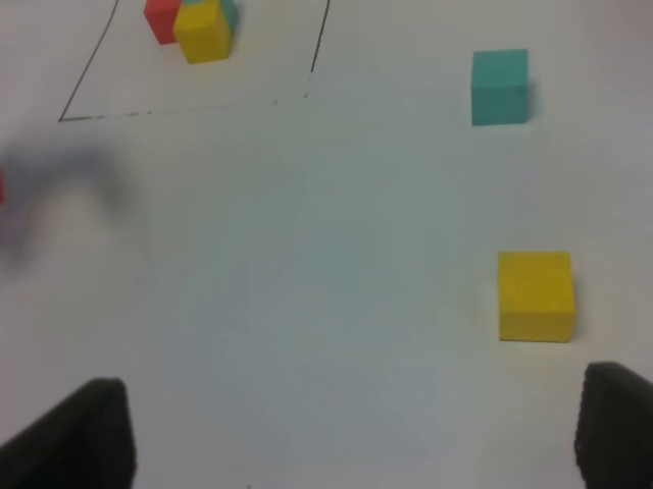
**How wide is the teal cube located at (500, 73), for grasping purposes? Answer in a sentence.**
The breadth of the teal cube located at (500, 73) is about 3.8cm.

**Ignore everything else; how wide is the yellow cube located at (536, 279)? Answer in a sentence.**
Measured across, the yellow cube located at (536, 279) comes to 3.8cm.

**Work out how far the yellow cube located at (536, 279) is from the camera's viewpoint. Answer in a sentence.**
From where the picture was taken, the yellow cube located at (536, 279) is about 34.2cm away.

